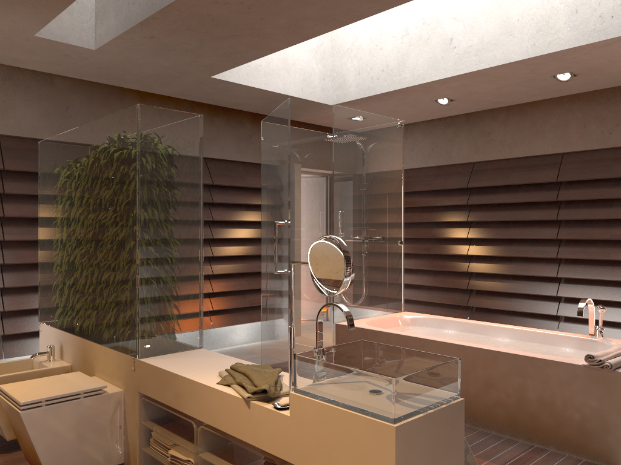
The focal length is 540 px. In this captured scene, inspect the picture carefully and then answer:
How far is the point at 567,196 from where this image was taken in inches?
207

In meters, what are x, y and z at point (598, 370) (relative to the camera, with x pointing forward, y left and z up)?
(2.79, -1.50, -0.72)

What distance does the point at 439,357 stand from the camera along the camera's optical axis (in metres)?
1.72

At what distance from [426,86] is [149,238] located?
3.13 m

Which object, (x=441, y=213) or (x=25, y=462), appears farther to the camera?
(x=441, y=213)

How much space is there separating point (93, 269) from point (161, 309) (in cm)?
57

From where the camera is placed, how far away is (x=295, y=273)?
16.7ft

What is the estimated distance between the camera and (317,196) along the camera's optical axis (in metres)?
5.28

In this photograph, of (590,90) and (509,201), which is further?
(509,201)

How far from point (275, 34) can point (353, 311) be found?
2.17 metres

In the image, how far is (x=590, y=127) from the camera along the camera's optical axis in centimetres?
515

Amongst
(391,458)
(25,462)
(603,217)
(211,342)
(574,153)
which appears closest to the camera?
(391,458)

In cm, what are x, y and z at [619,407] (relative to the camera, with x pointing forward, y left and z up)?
(272, -156, -89)

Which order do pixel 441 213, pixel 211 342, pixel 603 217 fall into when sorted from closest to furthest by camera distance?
pixel 603 217
pixel 211 342
pixel 441 213

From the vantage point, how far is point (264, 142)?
4.68 metres

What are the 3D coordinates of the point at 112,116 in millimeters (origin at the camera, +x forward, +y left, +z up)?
(2723, 1003, 588)

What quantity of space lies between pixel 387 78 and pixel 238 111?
1822 mm

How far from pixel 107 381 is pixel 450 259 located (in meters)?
4.41

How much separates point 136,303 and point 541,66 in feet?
11.5

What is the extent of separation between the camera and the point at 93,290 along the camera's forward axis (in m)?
2.90

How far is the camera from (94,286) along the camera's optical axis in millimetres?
2892

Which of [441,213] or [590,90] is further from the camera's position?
[441,213]

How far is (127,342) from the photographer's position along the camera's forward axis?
2603mm
